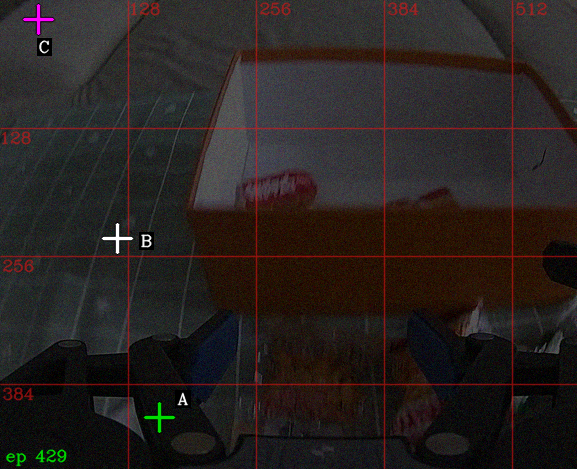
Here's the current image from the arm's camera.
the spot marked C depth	647 mm.
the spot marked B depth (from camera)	375 mm.
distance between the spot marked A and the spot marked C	856 mm.
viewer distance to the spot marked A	70 mm.
